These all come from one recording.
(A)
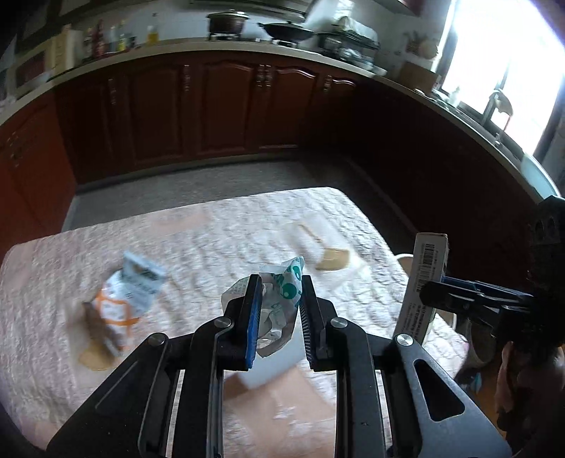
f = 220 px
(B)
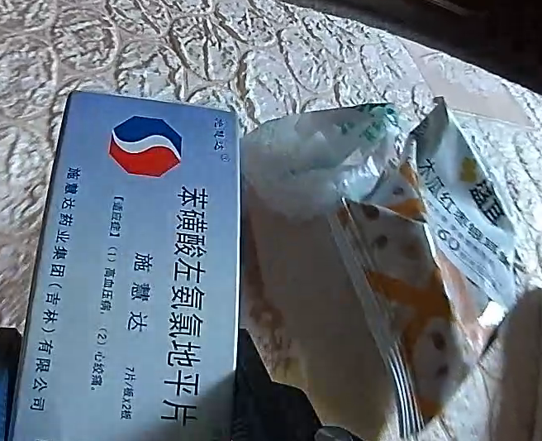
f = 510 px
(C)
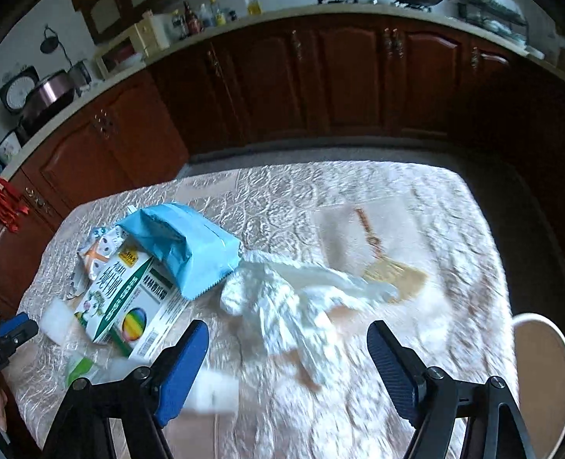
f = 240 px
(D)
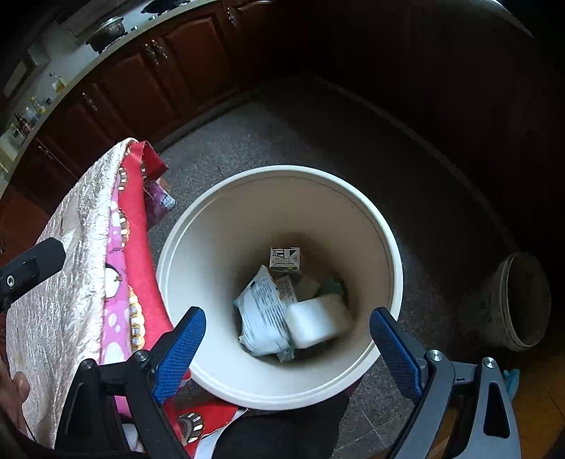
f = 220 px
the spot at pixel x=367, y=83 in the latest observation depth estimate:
81.3 cm
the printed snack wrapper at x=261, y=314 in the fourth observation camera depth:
32.6 cm
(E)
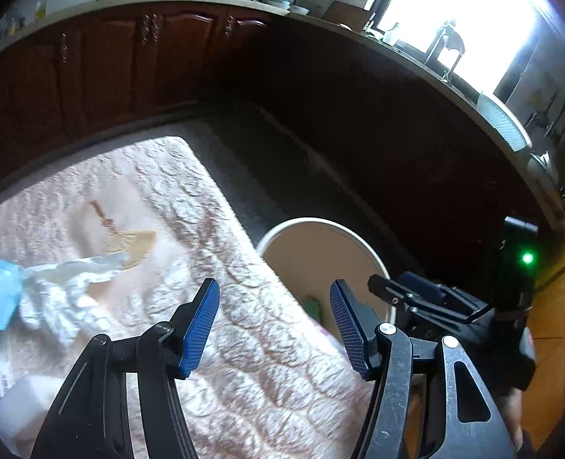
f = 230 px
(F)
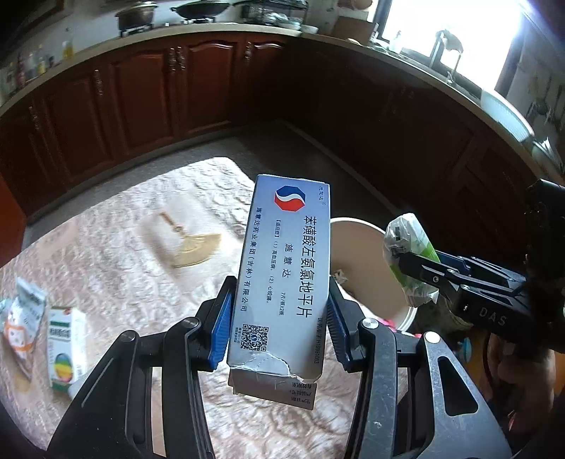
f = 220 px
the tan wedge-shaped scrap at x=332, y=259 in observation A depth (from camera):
35.1 cm
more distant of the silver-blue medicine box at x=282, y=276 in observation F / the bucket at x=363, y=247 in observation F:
the bucket
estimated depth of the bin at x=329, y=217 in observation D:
28.1 cm
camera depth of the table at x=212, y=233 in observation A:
34.1 cm
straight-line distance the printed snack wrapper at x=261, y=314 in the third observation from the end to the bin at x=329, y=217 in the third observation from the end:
17.8 cm
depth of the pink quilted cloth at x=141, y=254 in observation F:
24.6 cm
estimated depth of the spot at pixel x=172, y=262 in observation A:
29.0 cm
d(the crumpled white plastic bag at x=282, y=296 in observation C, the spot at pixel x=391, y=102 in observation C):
122.1 cm
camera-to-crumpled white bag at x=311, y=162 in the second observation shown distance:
17.7 cm
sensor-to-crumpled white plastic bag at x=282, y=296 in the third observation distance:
16.9 cm
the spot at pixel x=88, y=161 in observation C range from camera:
70.8 cm
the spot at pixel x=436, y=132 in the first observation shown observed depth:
97.0 cm
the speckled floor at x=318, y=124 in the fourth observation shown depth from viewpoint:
97.3 cm
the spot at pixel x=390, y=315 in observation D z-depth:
9.4 cm
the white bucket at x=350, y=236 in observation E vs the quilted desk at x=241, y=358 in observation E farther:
the white bucket
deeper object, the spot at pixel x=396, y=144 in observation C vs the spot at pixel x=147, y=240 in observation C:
the spot at pixel x=396, y=144 in observation C
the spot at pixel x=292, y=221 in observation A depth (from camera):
39.3 cm
